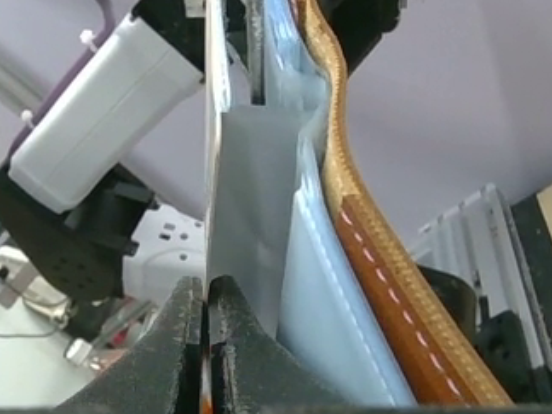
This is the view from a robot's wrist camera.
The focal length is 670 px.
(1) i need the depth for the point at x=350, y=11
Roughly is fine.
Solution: 0.23m.
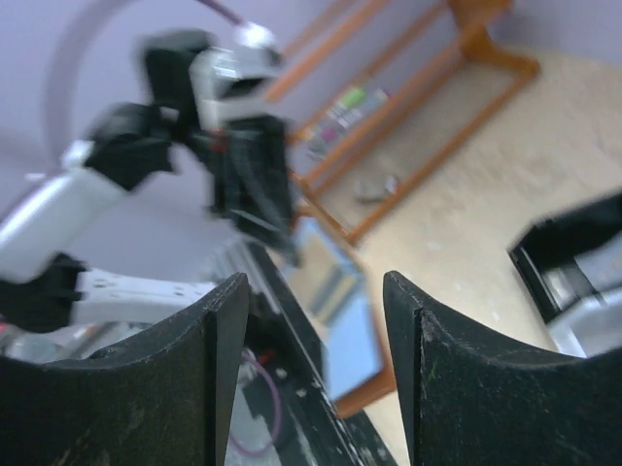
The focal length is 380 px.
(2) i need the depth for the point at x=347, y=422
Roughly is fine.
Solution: 0.56m.
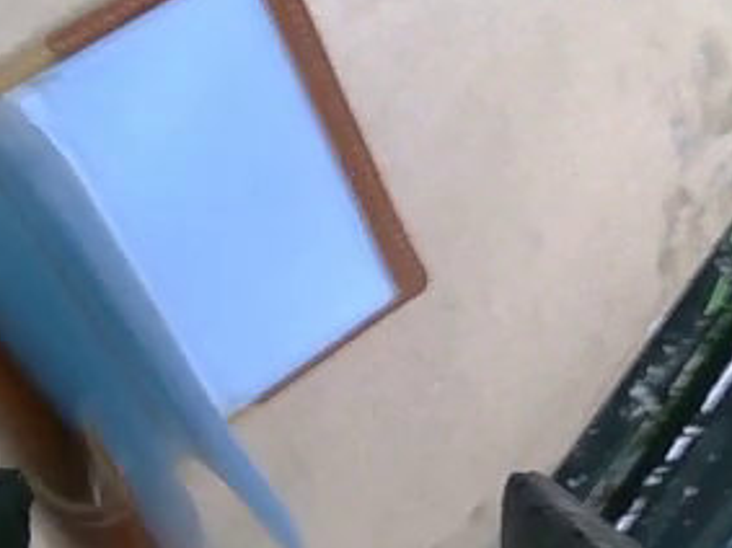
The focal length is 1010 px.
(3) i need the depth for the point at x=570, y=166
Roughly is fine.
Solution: 0.30m.
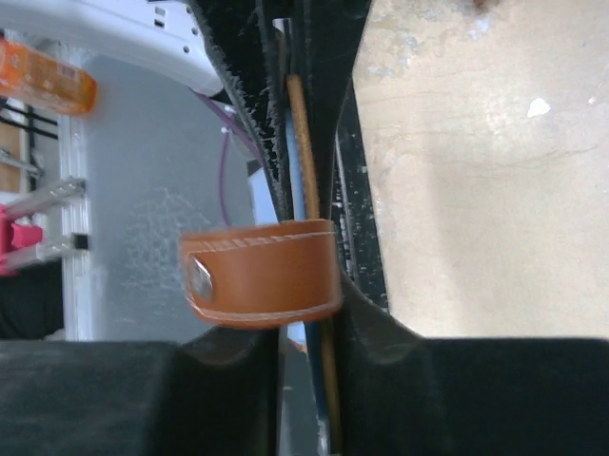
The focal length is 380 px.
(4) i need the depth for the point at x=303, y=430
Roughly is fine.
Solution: 0.45m.
